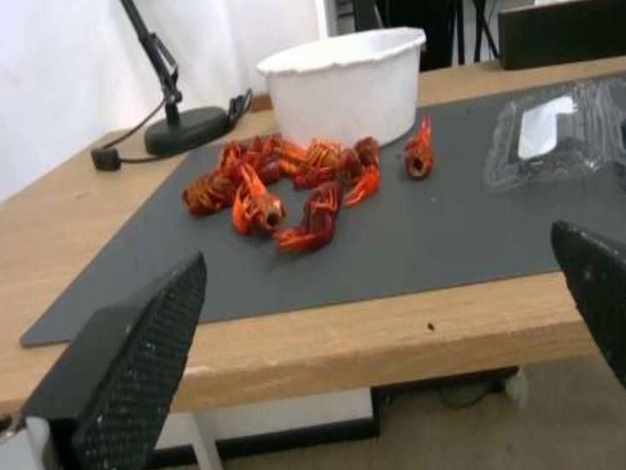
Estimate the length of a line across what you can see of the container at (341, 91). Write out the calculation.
Physical size: about 18.4 cm
Endpoints: (271, 100), (417, 83)
Apparent size = sqrt((417 - 271)^2 + (100 - 83)^2) = 147 px
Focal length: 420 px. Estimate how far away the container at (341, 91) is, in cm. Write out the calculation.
Distance = focal length * physical size / apparent size = 420 * 18.4 / 147 = 52.6 cm
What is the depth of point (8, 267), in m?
0.434
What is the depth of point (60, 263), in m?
0.420
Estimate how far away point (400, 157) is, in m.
0.487
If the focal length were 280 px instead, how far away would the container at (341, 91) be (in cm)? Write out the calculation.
Distance = focal length * physical size / apparent size = 280 * 18.4 / 147 = 35.0 cm
